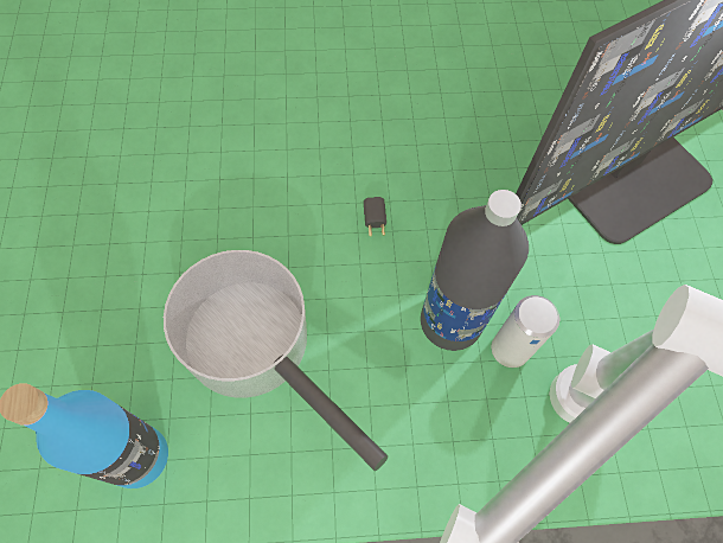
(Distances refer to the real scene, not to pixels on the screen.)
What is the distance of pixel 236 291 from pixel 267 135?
27.1cm

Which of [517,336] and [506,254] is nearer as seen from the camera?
[506,254]

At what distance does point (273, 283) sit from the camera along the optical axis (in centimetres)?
84.1

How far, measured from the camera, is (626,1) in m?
1.111

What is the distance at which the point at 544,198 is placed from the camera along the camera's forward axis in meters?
0.778

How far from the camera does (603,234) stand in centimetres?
89.5

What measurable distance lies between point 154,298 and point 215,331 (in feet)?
0.334

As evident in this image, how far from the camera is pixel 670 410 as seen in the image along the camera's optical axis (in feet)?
2.612

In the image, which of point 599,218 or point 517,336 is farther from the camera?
point 599,218

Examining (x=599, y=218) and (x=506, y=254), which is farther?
(x=599, y=218)

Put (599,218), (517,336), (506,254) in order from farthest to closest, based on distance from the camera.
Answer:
1. (599,218)
2. (517,336)
3. (506,254)

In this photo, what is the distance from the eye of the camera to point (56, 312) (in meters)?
0.834

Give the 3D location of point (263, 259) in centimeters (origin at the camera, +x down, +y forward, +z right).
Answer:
(-1.6, 77.9, -12.5)

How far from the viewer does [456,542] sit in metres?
0.563

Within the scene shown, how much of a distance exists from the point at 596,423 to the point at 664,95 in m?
0.418

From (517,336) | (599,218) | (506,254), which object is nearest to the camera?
(506,254)

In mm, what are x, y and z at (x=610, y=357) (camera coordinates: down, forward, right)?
(92, 645, 266)

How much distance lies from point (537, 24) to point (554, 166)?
0.510 meters

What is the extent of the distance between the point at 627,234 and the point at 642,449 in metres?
0.310

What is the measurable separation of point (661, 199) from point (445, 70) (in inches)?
16.03

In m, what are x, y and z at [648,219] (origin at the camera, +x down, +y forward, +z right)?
(-0.077, 0.906, 0.430)

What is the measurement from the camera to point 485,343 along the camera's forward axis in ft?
2.722

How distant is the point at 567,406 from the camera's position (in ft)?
2.495
